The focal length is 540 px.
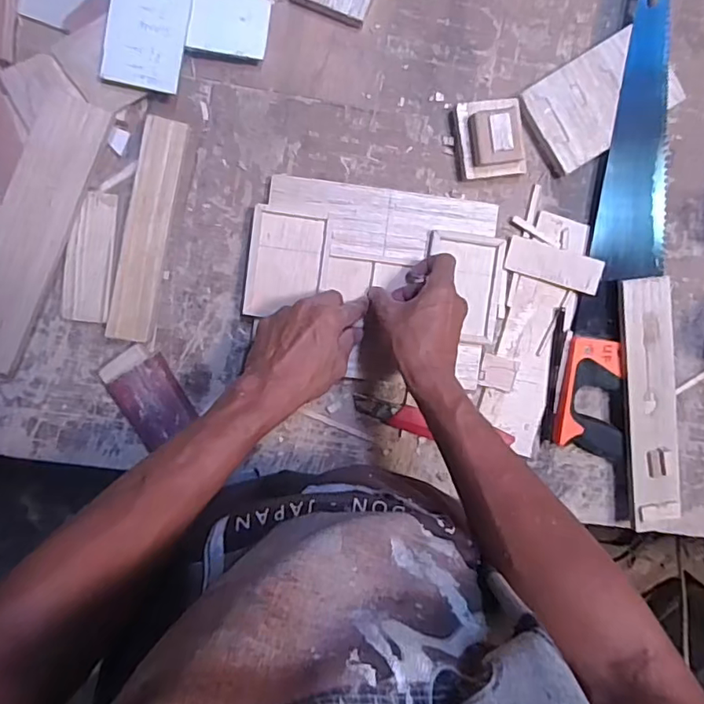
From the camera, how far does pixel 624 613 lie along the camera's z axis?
323mm

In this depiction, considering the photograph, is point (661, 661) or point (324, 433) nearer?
point (661, 661)

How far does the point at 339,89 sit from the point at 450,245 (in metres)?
0.205

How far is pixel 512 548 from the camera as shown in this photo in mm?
369

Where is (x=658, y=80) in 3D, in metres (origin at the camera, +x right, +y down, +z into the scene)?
(0.330, -0.291, 0.538)

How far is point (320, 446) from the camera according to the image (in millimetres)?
609

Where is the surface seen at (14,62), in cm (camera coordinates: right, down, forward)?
(-32.8, -28.3, 50.2)

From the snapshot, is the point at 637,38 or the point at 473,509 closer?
the point at 473,509

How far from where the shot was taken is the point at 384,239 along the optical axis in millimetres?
561

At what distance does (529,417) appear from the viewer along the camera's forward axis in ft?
2.012

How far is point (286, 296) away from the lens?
56.0 centimetres

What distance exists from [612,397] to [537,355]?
99mm

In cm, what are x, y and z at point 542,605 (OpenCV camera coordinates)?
(11.6, 15.1, 34.8)

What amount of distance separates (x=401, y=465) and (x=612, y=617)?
12.00 inches

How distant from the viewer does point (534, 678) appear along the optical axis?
10.24 inches

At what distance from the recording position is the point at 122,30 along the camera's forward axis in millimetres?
489

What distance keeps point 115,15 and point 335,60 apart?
0.713 ft

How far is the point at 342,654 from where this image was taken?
27.3 cm

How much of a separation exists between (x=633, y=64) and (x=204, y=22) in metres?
0.451

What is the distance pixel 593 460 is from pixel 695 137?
38.6 centimetres

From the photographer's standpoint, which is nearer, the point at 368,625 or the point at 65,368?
the point at 368,625

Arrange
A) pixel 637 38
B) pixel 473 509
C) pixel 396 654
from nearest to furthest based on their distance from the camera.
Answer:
1. pixel 396 654
2. pixel 473 509
3. pixel 637 38

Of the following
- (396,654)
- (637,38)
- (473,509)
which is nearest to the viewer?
(396,654)
